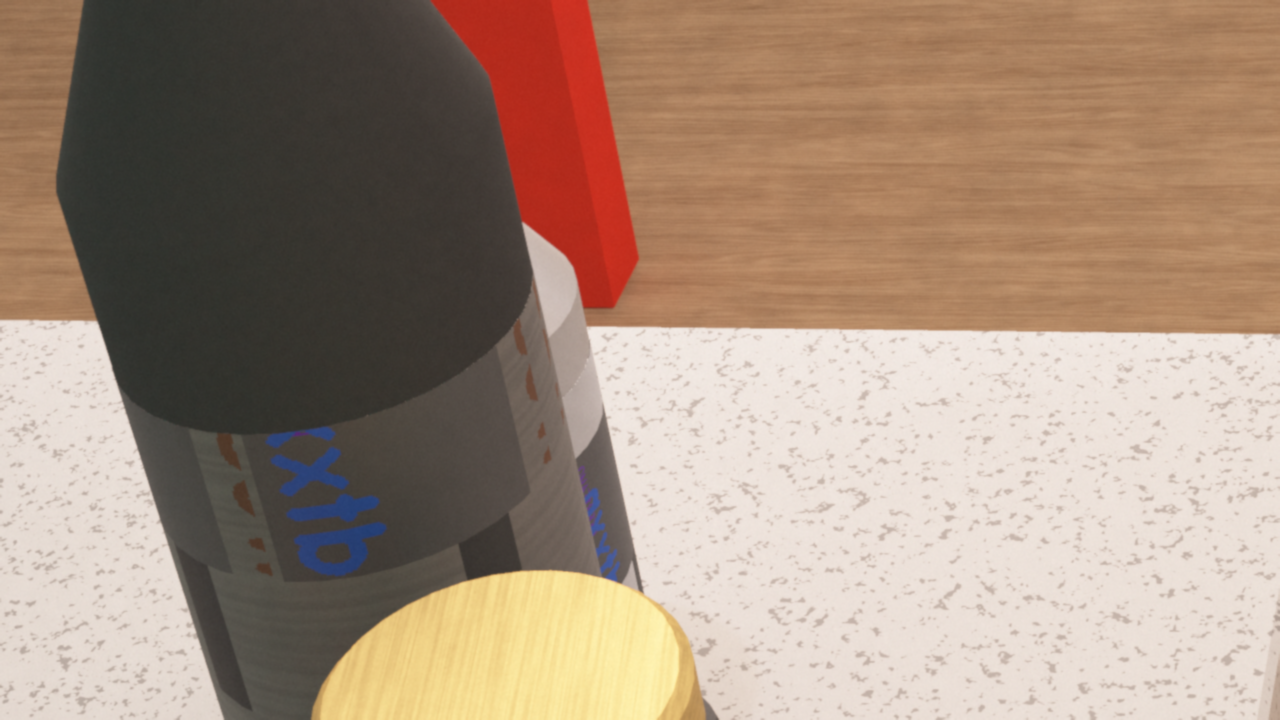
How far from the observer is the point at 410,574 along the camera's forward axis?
20.17 inches

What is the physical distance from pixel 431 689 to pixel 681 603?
0.244m

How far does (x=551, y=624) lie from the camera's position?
45.4cm

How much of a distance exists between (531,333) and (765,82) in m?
2.234

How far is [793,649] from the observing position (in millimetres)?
664

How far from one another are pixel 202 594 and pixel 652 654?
0.384 feet

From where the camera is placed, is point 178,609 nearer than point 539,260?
No

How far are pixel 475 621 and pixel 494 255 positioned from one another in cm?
7.3

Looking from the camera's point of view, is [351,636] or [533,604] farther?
[351,636]

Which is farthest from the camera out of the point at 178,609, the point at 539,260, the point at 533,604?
the point at 178,609

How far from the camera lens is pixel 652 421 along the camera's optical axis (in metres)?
0.750

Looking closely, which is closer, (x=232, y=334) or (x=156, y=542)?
(x=232, y=334)

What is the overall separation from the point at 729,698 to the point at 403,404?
18.1 cm

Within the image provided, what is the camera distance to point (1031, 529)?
68.6cm

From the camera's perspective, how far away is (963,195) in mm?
2504

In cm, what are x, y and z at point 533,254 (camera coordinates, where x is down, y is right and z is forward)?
(-2.1, -2.2, 60.3)

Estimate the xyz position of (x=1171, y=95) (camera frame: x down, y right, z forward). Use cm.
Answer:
(-23.0, 46.2, 258.5)

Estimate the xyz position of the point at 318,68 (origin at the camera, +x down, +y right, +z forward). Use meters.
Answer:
(-0.046, -0.051, 0.473)

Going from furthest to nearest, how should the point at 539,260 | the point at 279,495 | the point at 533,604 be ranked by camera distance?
1. the point at 539,260
2. the point at 279,495
3. the point at 533,604

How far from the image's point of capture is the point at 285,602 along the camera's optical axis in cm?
51.6

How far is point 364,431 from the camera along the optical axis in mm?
496

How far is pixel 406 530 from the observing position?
0.508 m

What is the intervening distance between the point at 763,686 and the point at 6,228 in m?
2.190
